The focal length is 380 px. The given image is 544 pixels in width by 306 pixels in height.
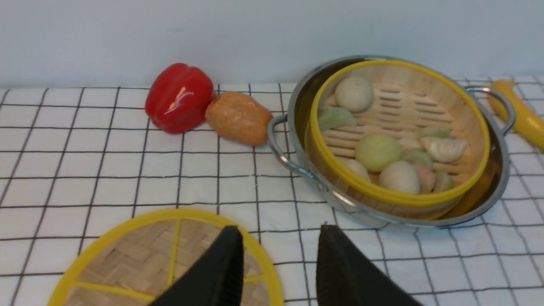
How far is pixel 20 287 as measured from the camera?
36.8cm

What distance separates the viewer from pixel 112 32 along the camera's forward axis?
19.47 inches

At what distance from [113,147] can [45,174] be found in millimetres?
81

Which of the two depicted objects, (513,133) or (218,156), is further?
(513,133)

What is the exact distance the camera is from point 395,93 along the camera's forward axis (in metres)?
0.551

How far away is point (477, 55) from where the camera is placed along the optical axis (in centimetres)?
64.8

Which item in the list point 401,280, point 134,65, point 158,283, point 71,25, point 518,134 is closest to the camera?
point 158,283

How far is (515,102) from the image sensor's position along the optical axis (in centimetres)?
60.5

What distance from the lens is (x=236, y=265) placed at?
0.097 meters

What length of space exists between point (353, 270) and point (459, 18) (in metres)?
0.604

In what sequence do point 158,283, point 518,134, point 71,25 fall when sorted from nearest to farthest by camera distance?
point 158,283 → point 71,25 → point 518,134

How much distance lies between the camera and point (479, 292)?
1.420 feet

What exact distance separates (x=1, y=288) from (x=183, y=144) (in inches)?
9.64

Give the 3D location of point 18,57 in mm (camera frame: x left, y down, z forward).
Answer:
(333, -131, 502)

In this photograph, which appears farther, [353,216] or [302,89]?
[302,89]

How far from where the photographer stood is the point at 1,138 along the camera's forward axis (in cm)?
47.6

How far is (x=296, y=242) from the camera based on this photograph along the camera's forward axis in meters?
0.439

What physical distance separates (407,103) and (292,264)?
11.19 inches

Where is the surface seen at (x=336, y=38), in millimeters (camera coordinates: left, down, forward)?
(-92, -175, 563)

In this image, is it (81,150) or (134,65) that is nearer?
(81,150)

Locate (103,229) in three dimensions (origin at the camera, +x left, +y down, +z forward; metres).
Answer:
(0.184, 0.077, 0.417)

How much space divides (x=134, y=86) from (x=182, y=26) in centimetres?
12.4

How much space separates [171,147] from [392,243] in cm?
30.0
